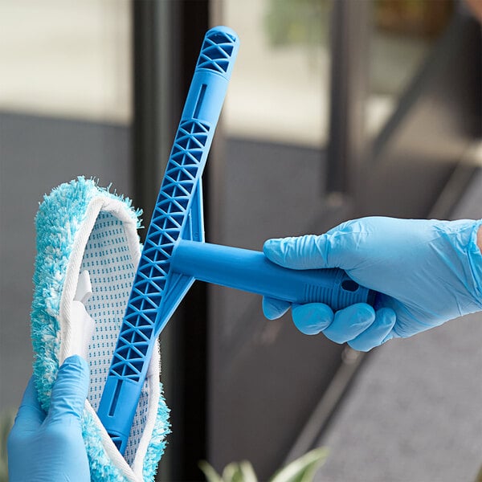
Prompt: If you measured straight from the cleaning tool @ (190, 251) to point (69, 344) with a ruler, what would you get?
Response: About 11.6 cm.

Prompt: Quick check: how far is point (140, 330) from point (359, 251)?
Response: About 17.7 cm.

Prompt: How far does the camera sit from the cleaning tool @ (190, 251)?
Response: About 91.4 cm.

Prompt: Range to point (69, 344)?
Response: About 93.3 cm.

Prompt: Along the viewing direction, how far away is point (165, 217)?
Response: About 92.1 cm.

